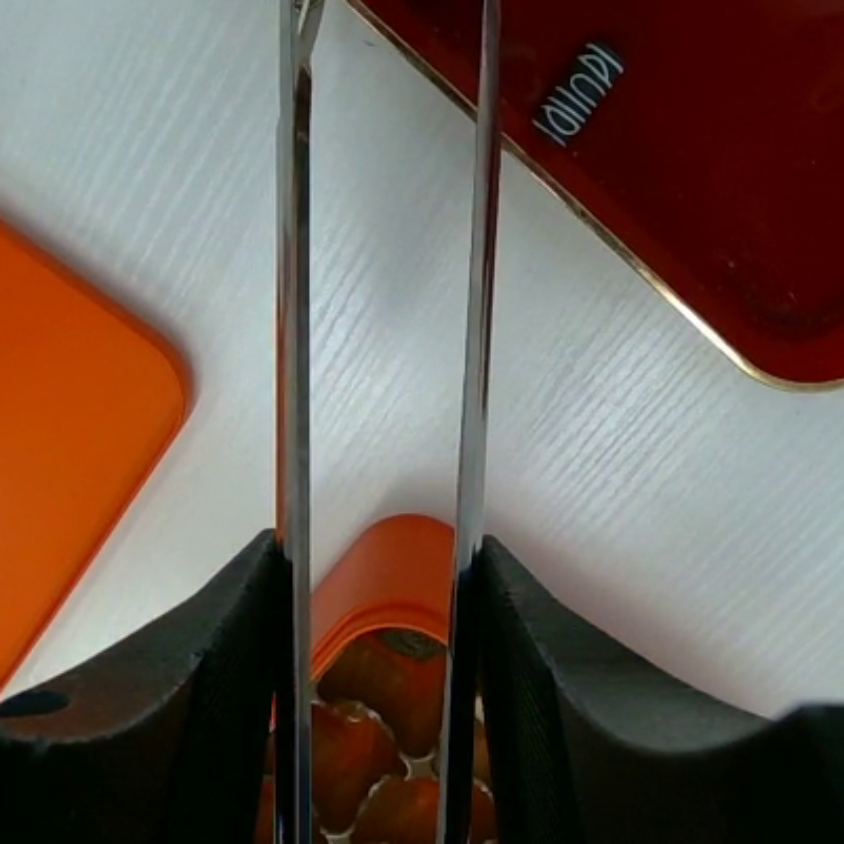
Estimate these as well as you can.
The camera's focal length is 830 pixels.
Are the fingertips left or right of the red tray at (821,146) from this viewpoint?
left

i'm wondering: would 300 mm forward take the fingertips past the red tray at (821,146)? True or false?
true

